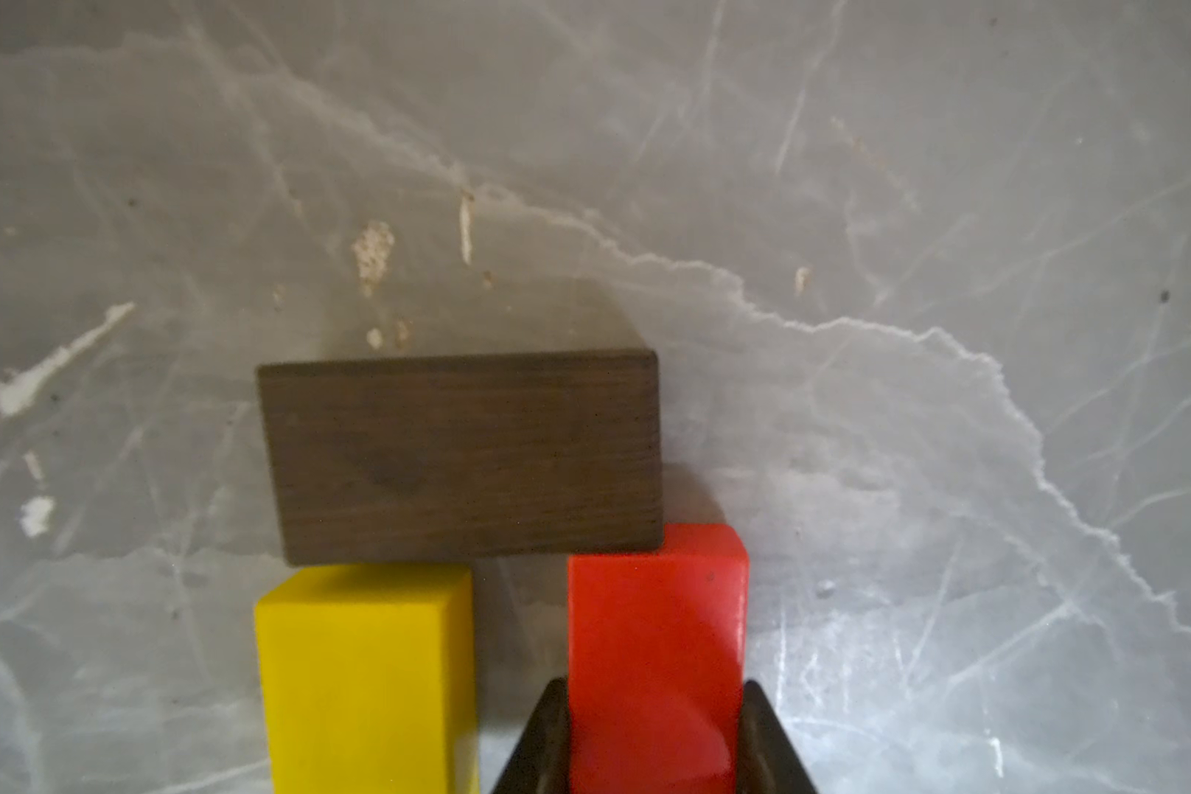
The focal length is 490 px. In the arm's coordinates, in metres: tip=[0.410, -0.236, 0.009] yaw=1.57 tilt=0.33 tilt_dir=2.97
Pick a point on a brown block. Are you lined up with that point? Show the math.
Brown block: at (460, 455)
Spot straight below the gripper: (644, 707)
Error right in the picture ~ -0.028 m
Error up in the picture ~ 0.049 m
Picture right, in the arm's axes = (cos(yaw), sin(yaw)) = (cos(1.57), sin(1.57)) = (0.001, 1.000)
Picture up, in the arm's axes = (-sin(yaw), cos(yaw)) = (-1.000, 0.001)
Move = error right * picture right + error up * picture up = -0.028 * (0.001, 1.000) + 0.049 * (-1.000, 0.001) = (-0.049, -0.028) m
New position = tip + move = (0.410, -0.236) + (-0.049, -0.028) = (0.361, -0.264) m
Length of the move = sqrt((-0.049)**2 + (-0.028)**2) = 0.056 m
Lined up (within 0.02 m)? 0.056 >= 0.02, so no
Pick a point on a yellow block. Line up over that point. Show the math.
Yellow block: at (365, 690)
Spot straight below the gripper: (644, 707)
Error right in the picture ~ -0.045 m
Error up in the picture ~ 0.013 m
Picture right, in the arm's axes = (cos(yaw), sin(yaw)) = (cos(1.57), sin(1.57)) = (0.001, 1.000)
Picture up, in the arm's axes = (-sin(yaw), cos(yaw)) = (-1.000, 0.001)
Move = error right * picture right + error up * picture up = -0.045 * (0.001, 1.000) + 0.013 * (-1.000, 0.001) = (-0.013, -0.045) m
New position = tip + move = (0.410, -0.236) + (-0.013, -0.045) = (0.397, -0.281) m
Length of the move = sqrt((-0.013)**2 + (-0.045)**2) = 0.047 m
Lined up to begin with (within 0.02 m)? 0.047 >= 0.02, so no
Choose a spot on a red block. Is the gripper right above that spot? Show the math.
Red block: at (655, 605)
Spot straight below the gripper: (644, 707)
Error right in the picture ~ 0.002 m
Error up in the picture ~ 0.026 m
Picture right, in the arm's axes = (cos(yaw), sin(yaw)) = (cos(1.57), sin(1.57)) = (0.001, 1.000)
Picture up, in the arm's axes = (-sin(yaw), cos(yaw)) = (-1.000, 0.001)
Move = error right * picture right + error up * picture up = 0.002 * (0.001, 1.000) + 0.026 * (-1.000, 0.001) = (-0.026, 0.002) m
New position = tip + move = (0.410, -0.236) + (-0.026, 0.002) = (0.384, -0.234) m
Length of the move = sqrt((-0.026)**2 + 0.002**2) = 0.026 m
Lined up (within 0.02 m)? 0.026 >= 0.02, so no
